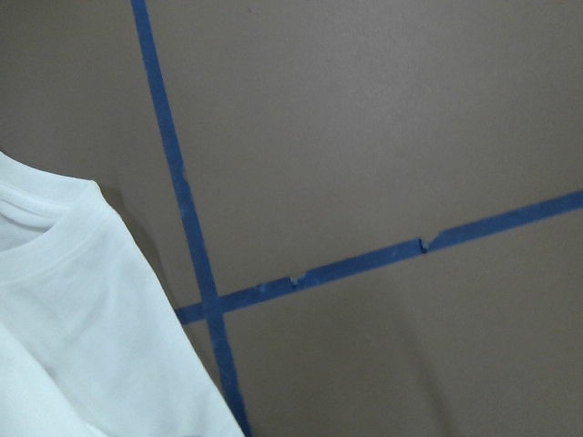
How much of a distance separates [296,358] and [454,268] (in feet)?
0.325

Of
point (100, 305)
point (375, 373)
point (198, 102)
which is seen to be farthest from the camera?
point (198, 102)

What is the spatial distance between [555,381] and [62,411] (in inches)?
10.28

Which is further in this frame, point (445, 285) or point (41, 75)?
point (41, 75)

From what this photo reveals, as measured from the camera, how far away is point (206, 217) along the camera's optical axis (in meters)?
0.254

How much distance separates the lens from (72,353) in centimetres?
24.0

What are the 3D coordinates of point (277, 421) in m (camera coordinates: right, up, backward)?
(-0.008, -0.108, -0.222)

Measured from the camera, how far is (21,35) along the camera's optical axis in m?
0.301

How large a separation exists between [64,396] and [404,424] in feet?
0.606

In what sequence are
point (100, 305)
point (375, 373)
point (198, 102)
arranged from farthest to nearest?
1. point (198, 102)
2. point (100, 305)
3. point (375, 373)

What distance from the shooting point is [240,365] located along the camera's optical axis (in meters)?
0.231

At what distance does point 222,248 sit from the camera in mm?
248

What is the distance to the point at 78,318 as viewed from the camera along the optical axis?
0.806 feet

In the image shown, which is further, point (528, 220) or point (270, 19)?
point (270, 19)

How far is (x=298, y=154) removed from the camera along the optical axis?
25.7 centimetres

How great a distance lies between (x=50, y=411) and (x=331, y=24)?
285 mm

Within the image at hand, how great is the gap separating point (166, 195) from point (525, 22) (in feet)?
0.811

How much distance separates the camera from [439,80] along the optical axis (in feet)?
0.848

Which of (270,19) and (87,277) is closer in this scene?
(87,277)

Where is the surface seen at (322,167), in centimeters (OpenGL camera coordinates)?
(1.8, 3.0, -25.3)

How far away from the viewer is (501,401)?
0.701 ft

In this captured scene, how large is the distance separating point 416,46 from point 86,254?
0.241 metres

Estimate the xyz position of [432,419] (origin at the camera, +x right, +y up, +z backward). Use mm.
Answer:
(70, -102, -212)
